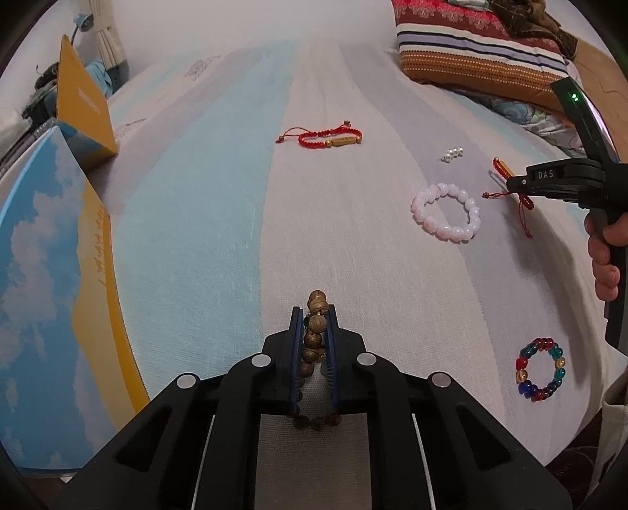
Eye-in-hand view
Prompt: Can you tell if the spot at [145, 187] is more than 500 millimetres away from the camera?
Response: no

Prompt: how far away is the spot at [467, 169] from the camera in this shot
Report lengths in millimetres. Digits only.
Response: 231

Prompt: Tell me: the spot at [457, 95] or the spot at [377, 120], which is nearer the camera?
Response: spot at [377, 120]

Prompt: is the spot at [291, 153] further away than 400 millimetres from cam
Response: no

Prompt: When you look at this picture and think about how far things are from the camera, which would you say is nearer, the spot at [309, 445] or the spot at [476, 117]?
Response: spot at [309, 445]

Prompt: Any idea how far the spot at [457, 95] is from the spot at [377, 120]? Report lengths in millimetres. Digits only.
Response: 515

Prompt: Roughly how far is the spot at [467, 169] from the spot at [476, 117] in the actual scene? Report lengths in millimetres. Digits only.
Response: 342

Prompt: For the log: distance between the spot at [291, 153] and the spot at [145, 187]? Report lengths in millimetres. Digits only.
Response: 161

